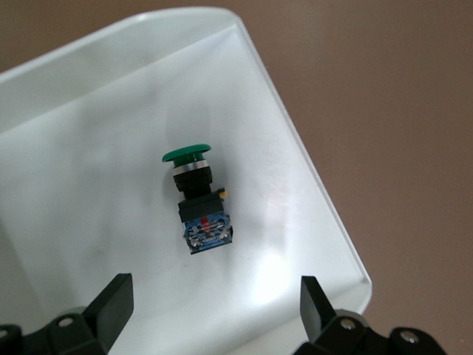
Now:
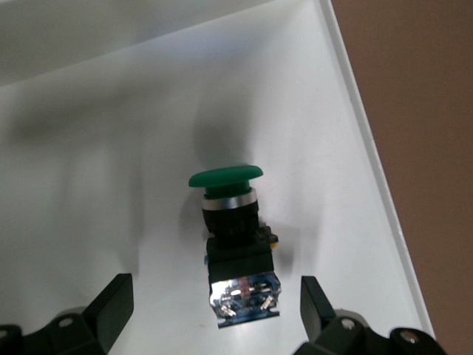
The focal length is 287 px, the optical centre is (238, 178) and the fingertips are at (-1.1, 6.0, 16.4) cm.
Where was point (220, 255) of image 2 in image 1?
[186, 203]
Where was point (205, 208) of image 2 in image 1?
[174, 174]
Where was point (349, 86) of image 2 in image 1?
[269, 85]
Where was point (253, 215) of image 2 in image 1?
[205, 174]
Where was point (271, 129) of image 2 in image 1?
[218, 121]
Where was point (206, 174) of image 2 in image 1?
[172, 152]
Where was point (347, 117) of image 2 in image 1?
[271, 106]
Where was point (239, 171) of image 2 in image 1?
[193, 146]
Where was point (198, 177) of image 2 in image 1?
[167, 155]
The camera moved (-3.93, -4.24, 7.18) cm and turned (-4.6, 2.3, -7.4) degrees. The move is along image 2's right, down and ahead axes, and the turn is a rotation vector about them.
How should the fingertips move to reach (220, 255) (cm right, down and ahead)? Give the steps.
Match in image 1: (186, 203)
Lens distortion: small
Corrected for the turn = (186, 203) rotated by (4.6, -2.3, 7.4) degrees = (173, 172)
Disparity in y = 172 - 255 = -83 px
Pixels from centre = 172 - 178 = -6 px
Depth = (focal length * move down - pixels from centre * move ahead) / disparity = (287 * (-4.24) - (-6) * 7.18) / (-83) = (-1216.88 - (-43.08)) / (-83) = -1173.8 / (-83) = 14.1 cm
Right of the camera = (x - centre x) * depth / focal length = (220 - 238) * 14.1 / 287 = -0.9 cm
Down from the camera = (y - centre y) * depth / focal length = (255 - 178) * 14.1 / 287 = 3.8 cm
From the fingertips = (right, down, depth) - fingertips = (-0.9, 3.8, 14.1) - (-1.1, 6.0, 16.4) = (0.2, -2.2, -2.3) cm
Between the fingers? no
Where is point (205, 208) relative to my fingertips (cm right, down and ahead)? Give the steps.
Match in image 1: (174, 174)
Lens distortion: small
Corrected for the turn = (174, 174) rotated by (4.6, -2.3, 7.4) degrees = (164, 142)
Disparity in y = 142 - 208 = -66 px
Pixels from centre = 142 - 178 = -36 px
Depth = (focal length * move down - pixels from centre * move ahead) / disparity = (287 * (-4.24) - (-36) * 7.18) / (-66) = (-1216.88 - (-258.48)) / (-66) = -958.4 / (-66) = 14.5 cm
Right of the camera = (x - centre x) * depth / focal length = (205 - 238) * 14.5 / 287 = -1.7 cm
Down from the camera = (y - centre y) * depth / focal length = (208 - 178) * 14.5 / 287 = 1.5 cm
From the fingertips = (right, down, depth) - fingertips = (-1.7, 1.5, 14.5) - (-1.1, 6.0, 16.4) = (-0.6, -4.5, -1.9) cm
Between the fingers? no
